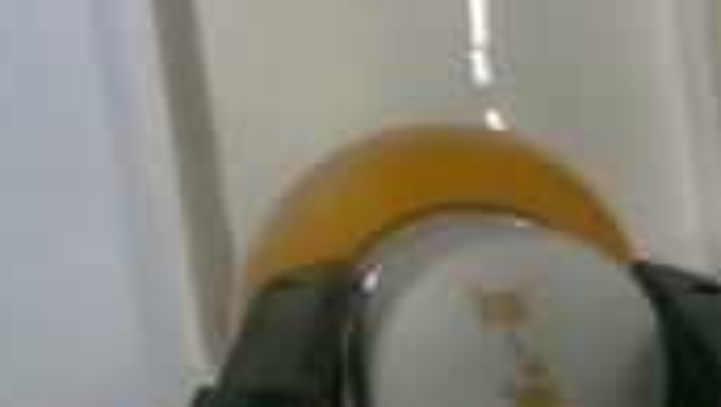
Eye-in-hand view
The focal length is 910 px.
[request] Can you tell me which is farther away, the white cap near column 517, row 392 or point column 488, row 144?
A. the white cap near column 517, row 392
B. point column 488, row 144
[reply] B.
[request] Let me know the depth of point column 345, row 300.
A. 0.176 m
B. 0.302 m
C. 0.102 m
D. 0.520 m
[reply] C.
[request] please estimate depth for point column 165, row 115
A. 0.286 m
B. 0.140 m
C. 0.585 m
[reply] A.
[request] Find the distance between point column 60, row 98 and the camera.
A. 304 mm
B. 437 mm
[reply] A.
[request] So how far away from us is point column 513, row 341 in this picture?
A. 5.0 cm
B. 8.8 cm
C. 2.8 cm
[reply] B.
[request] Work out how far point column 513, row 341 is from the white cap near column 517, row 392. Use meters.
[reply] 0.005 m
